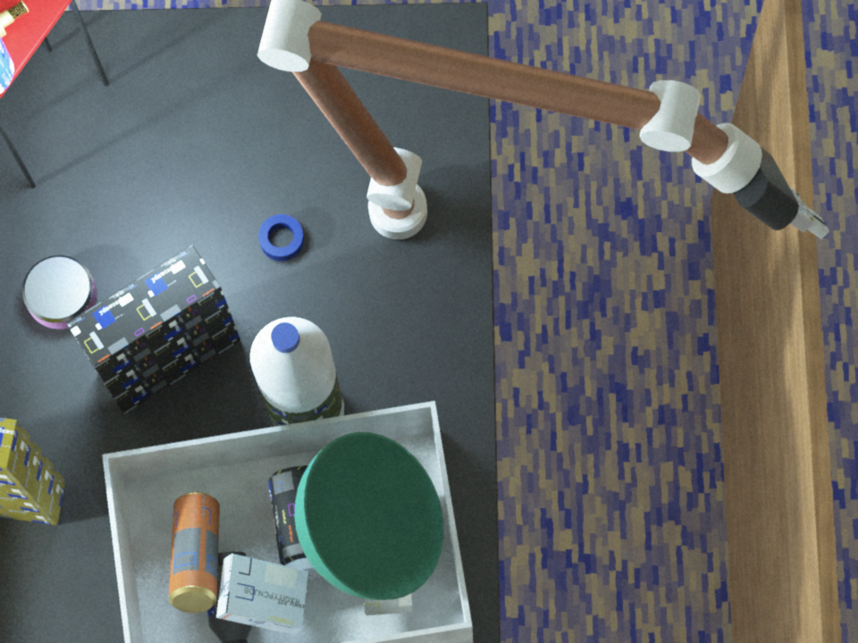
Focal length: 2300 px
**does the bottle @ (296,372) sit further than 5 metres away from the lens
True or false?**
false

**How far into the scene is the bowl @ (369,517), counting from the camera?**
approx. 2.60 metres

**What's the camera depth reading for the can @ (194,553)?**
approx. 2.57 metres

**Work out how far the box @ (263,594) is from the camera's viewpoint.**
approx. 2.56 metres

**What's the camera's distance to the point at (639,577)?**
approx. 3.45 metres

